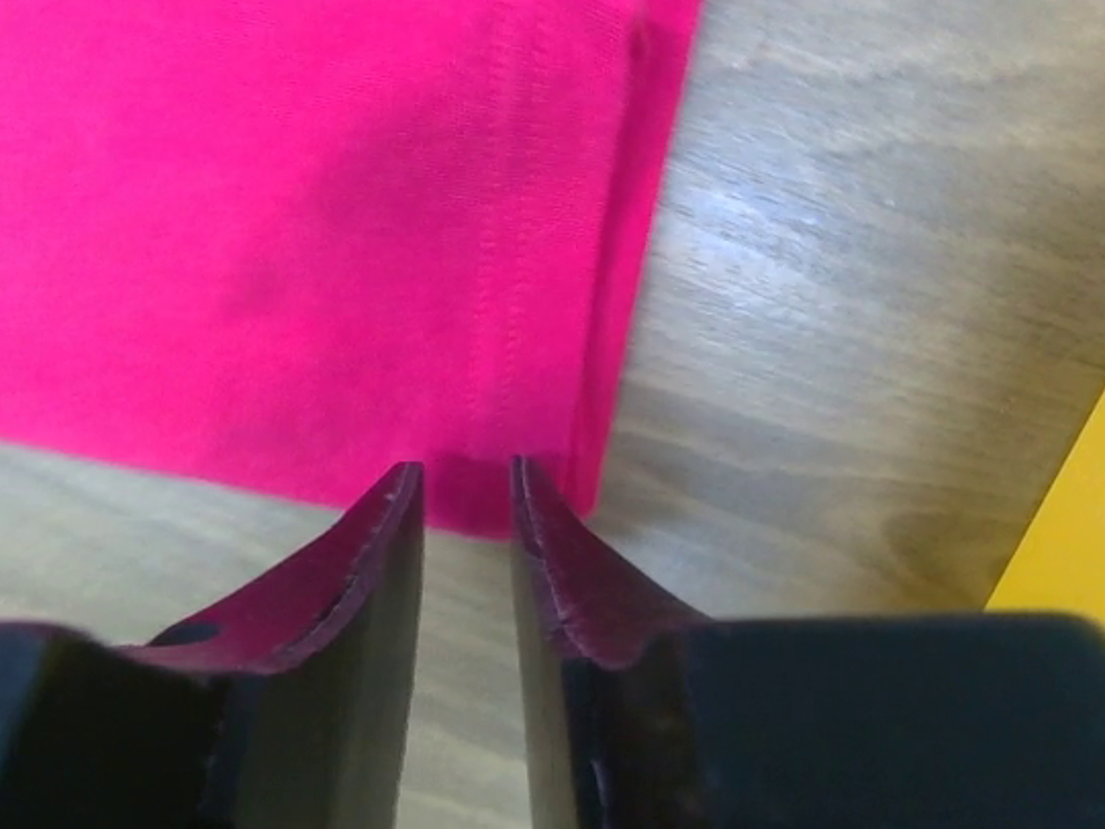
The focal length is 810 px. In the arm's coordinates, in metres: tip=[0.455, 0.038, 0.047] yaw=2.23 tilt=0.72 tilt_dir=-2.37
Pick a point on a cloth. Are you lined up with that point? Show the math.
Cloth: pixel (246, 180)
Going straight down, the gripper lands at: (474, 454)
Offset right in the picture ≈ -0.042 m
Offset up in the picture ≈ 0.055 m
Picture right, in the arm's axes = (cos(yaw), sin(yaw)) = (cos(2.23), sin(2.23)) = (-0.612, 0.790)
Picture up, in the arm's axes = (-sin(yaw), cos(yaw)) = (-0.790, -0.612)
Move = offset right * picture right + offset up * picture up = -0.042 * (-0.612, 0.790) + 0.055 * (-0.790, -0.612) = (-0.018, -0.067) m
Target = tip + move = (0.455, 0.038) + (-0.018, -0.067) = (0.437, -0.029) m
Distance to move = sqrt((-0.018)^2 + (-0.067)^2) = 0.069 m
Lined up (within 0.02 m)? 0.069 >= 0.02, so no
